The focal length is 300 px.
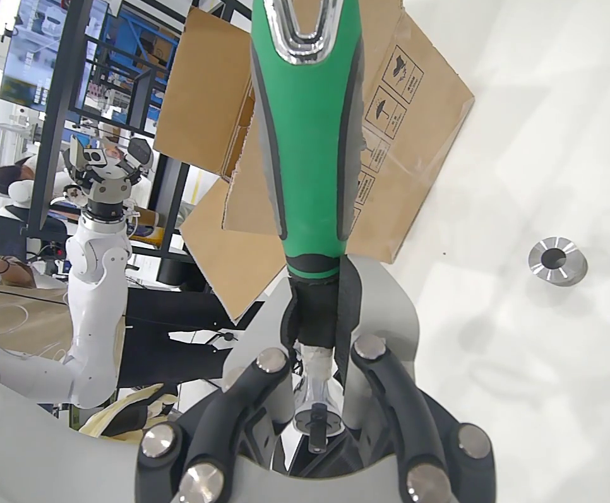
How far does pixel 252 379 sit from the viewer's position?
3.12 inches

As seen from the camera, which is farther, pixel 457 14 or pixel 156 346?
pixel 156 346

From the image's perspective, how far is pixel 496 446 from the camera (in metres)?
0.290

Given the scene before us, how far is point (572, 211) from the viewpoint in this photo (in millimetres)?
276

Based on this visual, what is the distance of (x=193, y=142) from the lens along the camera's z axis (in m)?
0.546

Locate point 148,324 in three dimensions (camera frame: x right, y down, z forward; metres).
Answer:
(-0.518, 0.248, 1.015)

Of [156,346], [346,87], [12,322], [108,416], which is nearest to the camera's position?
[346,87]

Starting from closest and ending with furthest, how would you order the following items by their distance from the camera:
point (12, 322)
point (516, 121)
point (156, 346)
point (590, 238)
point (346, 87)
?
point (346, 87) < point (590, 238) < point (516, 121) < point (12, 322) < point (156, 346)

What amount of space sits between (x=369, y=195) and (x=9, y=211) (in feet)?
5.675

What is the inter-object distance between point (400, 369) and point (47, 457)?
1.599 ft

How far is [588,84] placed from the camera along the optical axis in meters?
0.277

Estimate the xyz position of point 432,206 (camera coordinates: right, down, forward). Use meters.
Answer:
(0.167, -0.055, 0.402)

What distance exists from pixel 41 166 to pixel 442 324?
101.4 cm

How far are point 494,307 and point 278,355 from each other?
318mm

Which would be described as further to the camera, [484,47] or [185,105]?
[185,105]

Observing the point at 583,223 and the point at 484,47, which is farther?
the point at 484,47

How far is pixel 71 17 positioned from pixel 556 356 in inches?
47.25

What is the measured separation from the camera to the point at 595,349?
243 mm

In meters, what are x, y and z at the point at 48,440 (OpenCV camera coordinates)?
(-0.324, 0.238, 0.373)

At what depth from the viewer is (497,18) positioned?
36.6cm

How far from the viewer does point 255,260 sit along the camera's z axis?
36.4 centimetres

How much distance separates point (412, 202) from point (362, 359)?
355mm

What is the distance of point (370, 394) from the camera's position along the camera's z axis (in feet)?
0.254
